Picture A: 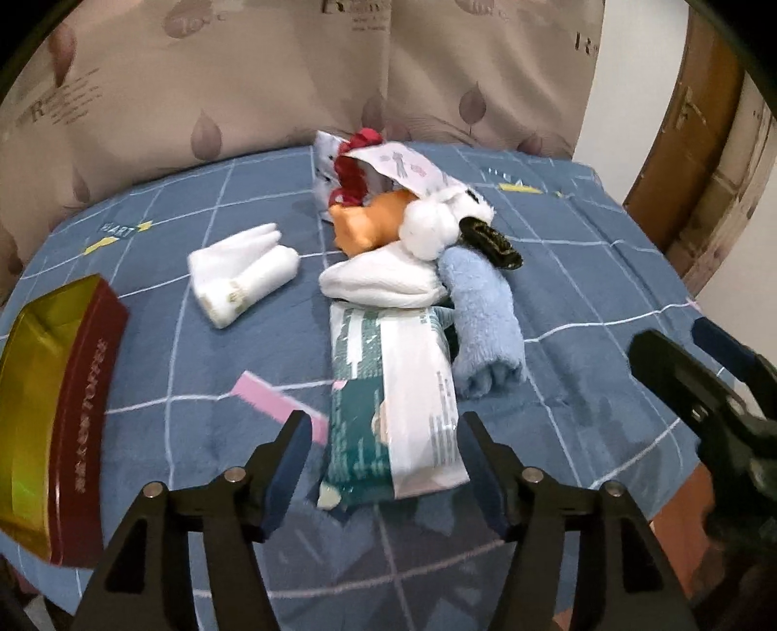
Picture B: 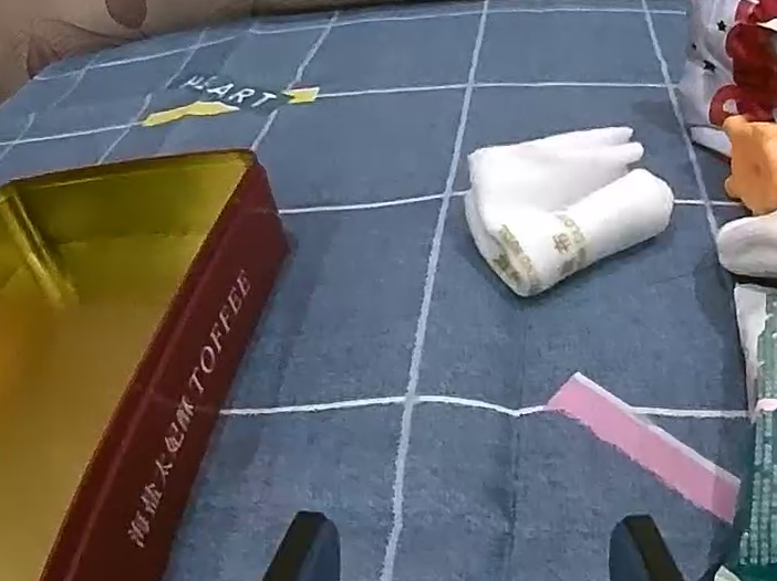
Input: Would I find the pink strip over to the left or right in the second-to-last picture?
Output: left
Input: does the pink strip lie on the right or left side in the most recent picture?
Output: right
